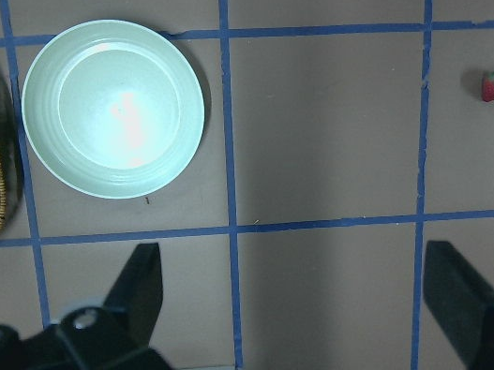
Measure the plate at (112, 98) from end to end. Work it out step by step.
Actual span ~ 19.5 cm
Edge pixels: (22, 109), (203, 109)
Span in pixels = 203 - 22 = 181 px
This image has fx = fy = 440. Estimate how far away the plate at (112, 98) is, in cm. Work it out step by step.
Depth = focal length * actual span / span in pixels = 440 * 19.5 / 181 = 47.4 cm
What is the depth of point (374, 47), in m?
0.513
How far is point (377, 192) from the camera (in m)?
0.547
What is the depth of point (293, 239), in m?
0.551
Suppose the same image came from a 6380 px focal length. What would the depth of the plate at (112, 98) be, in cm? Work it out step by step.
Depth = focal length * actual span / span in pixels = 6380 * 19.5 / 181 = 687.3 cm
